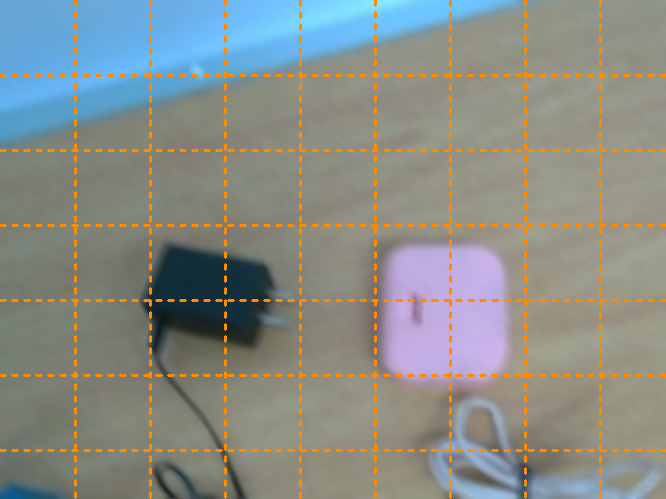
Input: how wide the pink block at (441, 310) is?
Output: 5.7 cm
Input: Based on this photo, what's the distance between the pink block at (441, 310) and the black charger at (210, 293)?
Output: 10.3 cm
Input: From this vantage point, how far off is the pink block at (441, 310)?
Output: 30.1 cm
